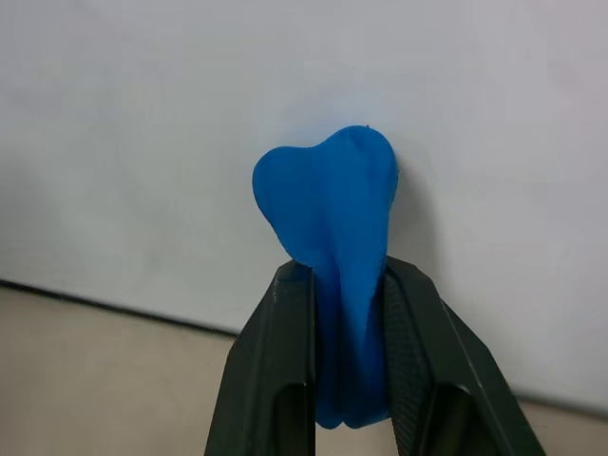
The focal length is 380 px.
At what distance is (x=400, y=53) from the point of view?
0.301 feet

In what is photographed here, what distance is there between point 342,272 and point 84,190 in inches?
3.94

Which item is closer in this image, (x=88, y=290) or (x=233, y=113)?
(x=233, y=113)

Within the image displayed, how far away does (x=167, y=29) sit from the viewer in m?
0.098

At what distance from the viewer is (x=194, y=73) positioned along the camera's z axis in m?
0.103

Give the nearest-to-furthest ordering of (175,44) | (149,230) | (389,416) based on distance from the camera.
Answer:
(389,416), (175,44), (149,230)

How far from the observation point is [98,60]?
105 millimetres

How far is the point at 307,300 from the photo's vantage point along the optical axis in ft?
0.233

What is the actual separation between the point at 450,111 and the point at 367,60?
25 mm

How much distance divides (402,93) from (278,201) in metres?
0.043

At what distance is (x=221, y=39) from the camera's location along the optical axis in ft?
0.318

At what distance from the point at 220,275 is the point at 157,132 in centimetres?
5.5

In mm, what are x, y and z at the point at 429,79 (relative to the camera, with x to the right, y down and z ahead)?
(33, -37, 94)

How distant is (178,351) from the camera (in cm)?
14.7

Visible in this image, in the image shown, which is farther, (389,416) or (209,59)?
(209,59)

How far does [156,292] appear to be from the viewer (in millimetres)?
152

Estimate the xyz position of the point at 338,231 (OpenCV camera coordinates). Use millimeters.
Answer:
(9, 1, 87)

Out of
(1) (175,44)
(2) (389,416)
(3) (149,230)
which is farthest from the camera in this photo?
(3) (149,230)

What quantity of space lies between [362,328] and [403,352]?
13 millimetres

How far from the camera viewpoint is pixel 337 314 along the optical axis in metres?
0.083

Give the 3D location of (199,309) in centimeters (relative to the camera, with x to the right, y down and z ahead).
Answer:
(-4.0, 3.3, 15.1)

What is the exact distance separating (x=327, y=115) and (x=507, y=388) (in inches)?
3.02

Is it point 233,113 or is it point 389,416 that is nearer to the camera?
point 389,416
